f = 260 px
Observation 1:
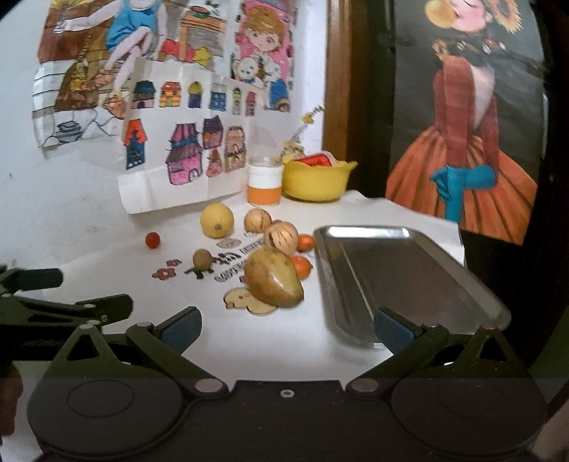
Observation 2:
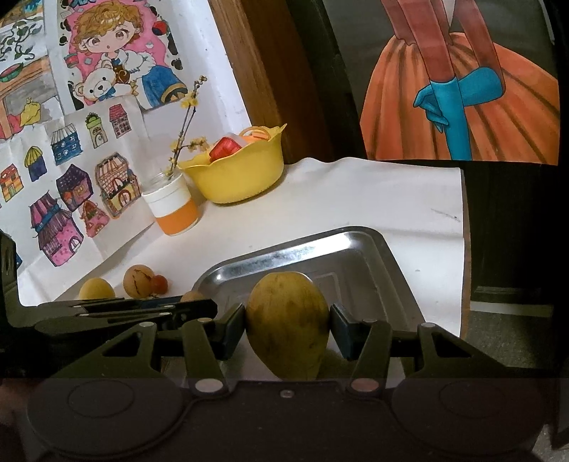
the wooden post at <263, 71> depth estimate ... 47 centimetres
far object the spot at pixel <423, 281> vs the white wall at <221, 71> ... the white wall at <221, 71>
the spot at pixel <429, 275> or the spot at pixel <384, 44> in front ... the spot at pixel <429, 275>
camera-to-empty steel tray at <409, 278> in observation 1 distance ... 32 centimetres
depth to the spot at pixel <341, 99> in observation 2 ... 63 centimetres
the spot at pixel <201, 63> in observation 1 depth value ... 40 centimetres
